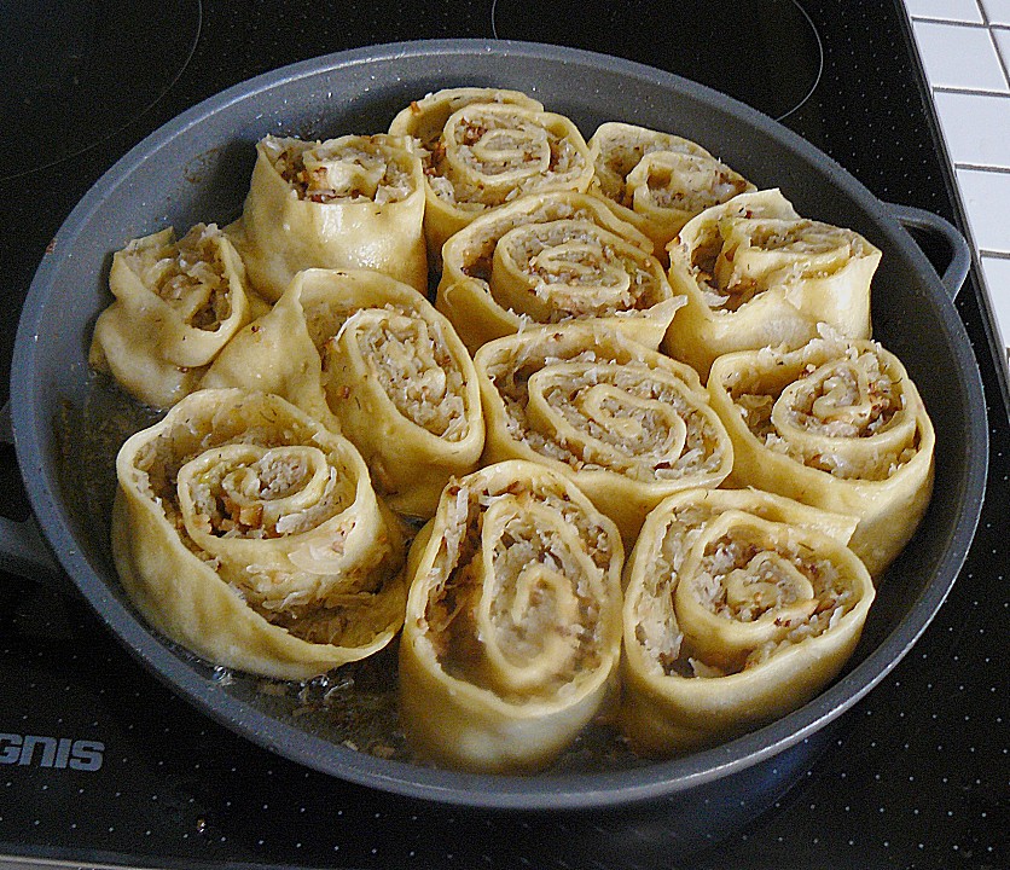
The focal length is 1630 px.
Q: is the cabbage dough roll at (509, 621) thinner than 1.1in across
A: no
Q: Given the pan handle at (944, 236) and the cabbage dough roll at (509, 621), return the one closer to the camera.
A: the cabbage dough roll
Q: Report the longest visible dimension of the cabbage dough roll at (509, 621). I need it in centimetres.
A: about 8.3cm
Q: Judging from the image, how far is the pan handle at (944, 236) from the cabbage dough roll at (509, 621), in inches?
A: about 8.5in
